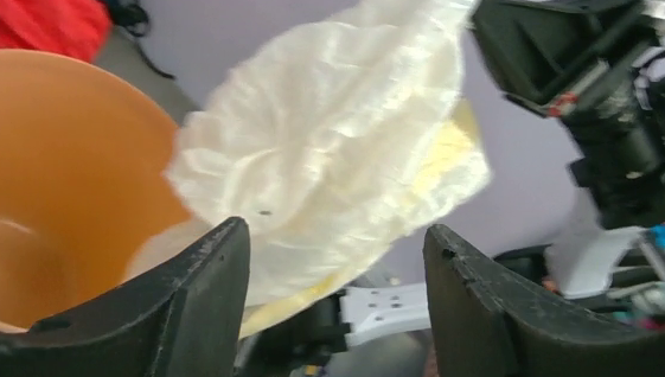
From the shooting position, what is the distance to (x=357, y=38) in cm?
27.2

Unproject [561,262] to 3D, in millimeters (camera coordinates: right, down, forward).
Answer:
(259, 84, 579)

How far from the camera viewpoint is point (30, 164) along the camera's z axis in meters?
0.509

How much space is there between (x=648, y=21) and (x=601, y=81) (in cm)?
5.0

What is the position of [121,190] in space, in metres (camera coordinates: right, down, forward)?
(-0.212, 0.001, 0.517)

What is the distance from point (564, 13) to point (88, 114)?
1.332 feet

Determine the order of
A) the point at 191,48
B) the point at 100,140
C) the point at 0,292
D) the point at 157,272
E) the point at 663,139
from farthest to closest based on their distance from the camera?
the point at 191,48
the point at 0,292
the point at 100,140
the point at 663,139
the point at 157,272

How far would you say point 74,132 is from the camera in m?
0.483

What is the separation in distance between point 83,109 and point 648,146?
47.5cm

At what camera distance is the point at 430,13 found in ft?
0.932

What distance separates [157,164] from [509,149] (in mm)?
560

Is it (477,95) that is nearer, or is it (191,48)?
(477,95)

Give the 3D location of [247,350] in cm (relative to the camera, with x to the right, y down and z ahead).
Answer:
(-11.5, 21.7, 70.5)

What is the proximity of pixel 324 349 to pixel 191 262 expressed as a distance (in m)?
0.567

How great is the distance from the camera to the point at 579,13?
1.045 ft

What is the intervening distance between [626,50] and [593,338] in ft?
1.108

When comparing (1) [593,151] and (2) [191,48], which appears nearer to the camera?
(1) [593,151]

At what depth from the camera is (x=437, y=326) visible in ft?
0.409

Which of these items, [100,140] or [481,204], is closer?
[100,140]

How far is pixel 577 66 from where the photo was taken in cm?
32.6

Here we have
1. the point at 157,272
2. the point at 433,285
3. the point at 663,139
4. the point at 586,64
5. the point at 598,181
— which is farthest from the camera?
the point at 598,181

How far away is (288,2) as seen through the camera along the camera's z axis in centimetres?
77.5

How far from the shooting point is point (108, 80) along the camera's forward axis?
447 millimetres
